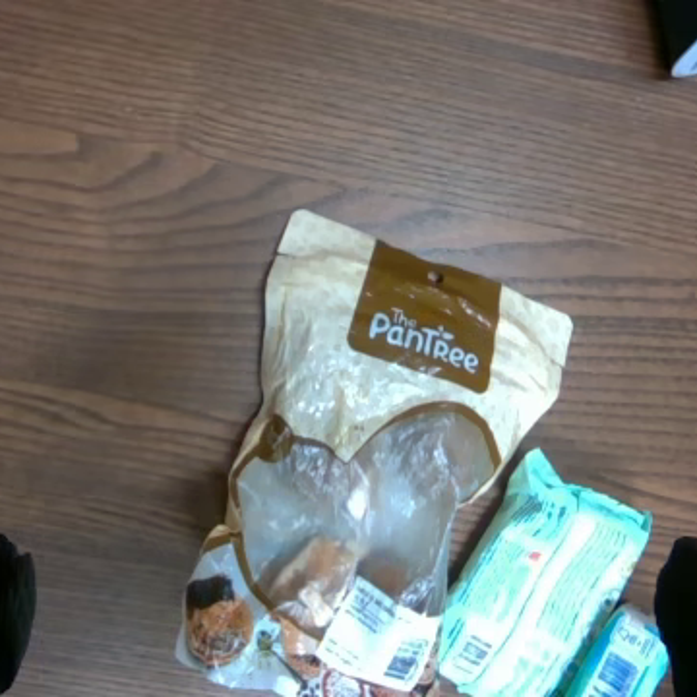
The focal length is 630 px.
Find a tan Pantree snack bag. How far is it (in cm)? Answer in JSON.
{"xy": [415, 355], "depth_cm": 28.5}
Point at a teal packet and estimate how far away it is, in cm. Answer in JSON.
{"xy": [548, 568], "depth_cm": 30.2}
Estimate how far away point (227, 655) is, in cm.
27.6
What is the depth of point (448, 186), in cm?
32.1
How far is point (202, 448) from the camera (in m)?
0.311
